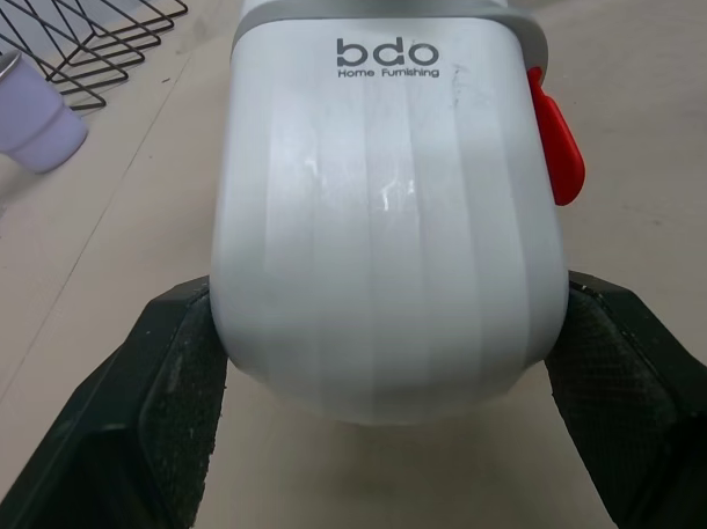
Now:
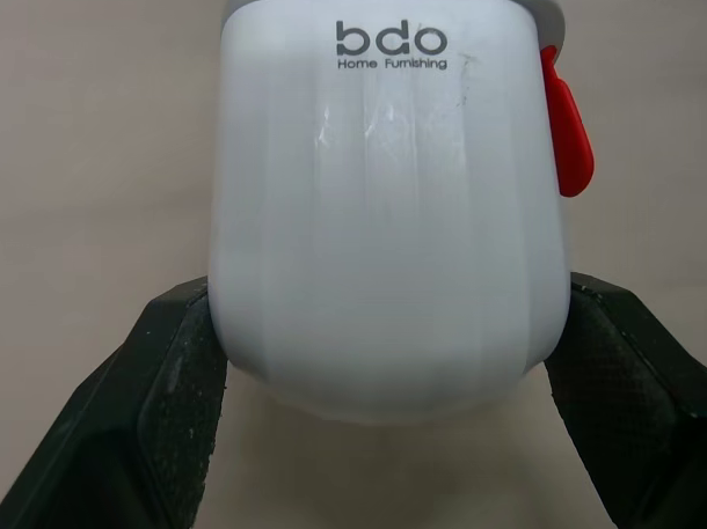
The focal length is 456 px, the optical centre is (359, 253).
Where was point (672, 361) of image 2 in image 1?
on the gripper
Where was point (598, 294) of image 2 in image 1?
on the gripper
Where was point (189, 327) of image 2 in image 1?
on the gripper
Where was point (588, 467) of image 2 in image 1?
on the gripper
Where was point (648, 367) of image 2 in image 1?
on the gripper
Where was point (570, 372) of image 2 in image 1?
on the gripper
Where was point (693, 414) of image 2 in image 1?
on the gripper
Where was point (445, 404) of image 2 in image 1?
on the gripper
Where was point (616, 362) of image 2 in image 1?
on the gripper
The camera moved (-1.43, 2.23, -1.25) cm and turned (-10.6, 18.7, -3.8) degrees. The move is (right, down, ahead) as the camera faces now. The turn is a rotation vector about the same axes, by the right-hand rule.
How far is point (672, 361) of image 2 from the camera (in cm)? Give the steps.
Same point in image 1: it moves with the camera, so can't triangulate
Estimated depth ≈ 6.2 cm
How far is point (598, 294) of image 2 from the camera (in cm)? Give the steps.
Same point in image 1: it moves with the camera, so can't triangulate
Estimated depth ≈ 7.6 cm
